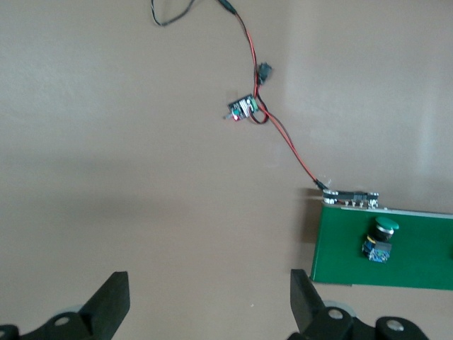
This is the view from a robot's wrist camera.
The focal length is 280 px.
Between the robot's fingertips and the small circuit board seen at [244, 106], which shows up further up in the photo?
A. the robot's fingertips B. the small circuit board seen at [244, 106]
B. the small circuit board seen at [244, 106]
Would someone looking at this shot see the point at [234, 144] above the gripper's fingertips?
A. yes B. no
A. yes
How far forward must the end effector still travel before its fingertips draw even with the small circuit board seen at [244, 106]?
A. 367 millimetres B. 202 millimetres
A. 367 millimetres
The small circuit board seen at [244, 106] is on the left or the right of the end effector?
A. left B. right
B. right
